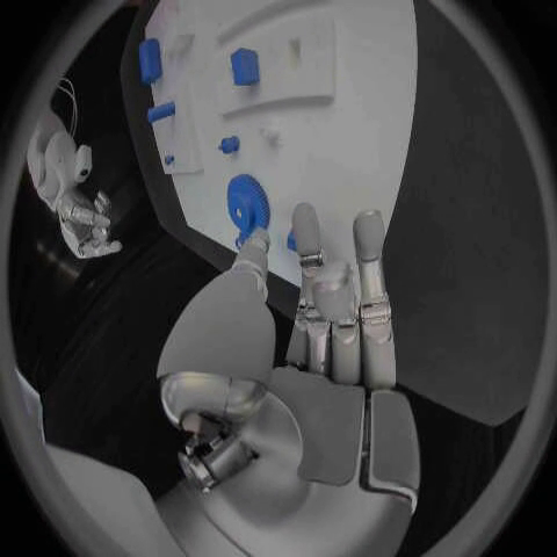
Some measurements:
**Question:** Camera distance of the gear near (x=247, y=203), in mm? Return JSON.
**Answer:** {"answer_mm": 155}

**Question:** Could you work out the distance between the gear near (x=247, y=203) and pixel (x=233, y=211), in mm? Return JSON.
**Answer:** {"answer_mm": 30}

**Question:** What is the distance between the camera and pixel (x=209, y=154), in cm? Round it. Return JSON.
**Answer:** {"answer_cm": 16}

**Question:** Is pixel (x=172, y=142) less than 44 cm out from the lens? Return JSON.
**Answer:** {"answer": true}

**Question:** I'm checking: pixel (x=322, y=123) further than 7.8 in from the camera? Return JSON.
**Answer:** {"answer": false}

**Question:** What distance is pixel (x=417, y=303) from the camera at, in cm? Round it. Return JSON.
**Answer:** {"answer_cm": 12}

